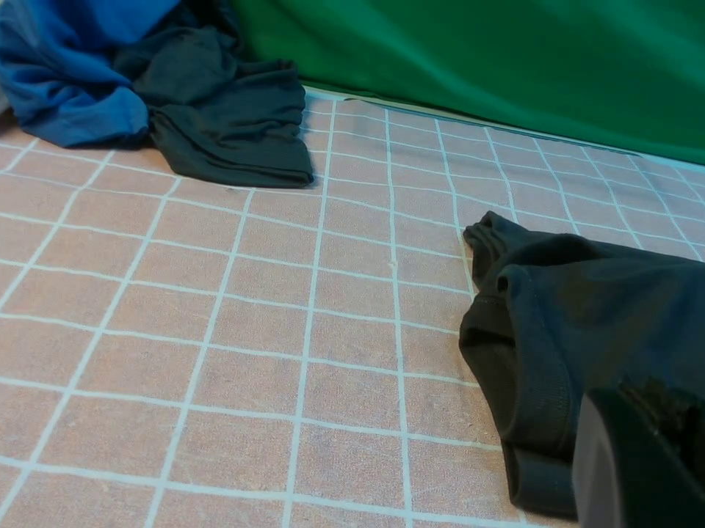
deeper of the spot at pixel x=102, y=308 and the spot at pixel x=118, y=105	the spot at pixel x=118, y=105
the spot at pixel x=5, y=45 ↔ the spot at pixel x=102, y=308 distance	20.6 cm
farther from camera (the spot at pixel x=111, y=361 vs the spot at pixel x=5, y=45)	the spot at pixel x=5, y=45
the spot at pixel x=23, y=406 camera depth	26.9 cm
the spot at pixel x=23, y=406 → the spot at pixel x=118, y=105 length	24.4 cm
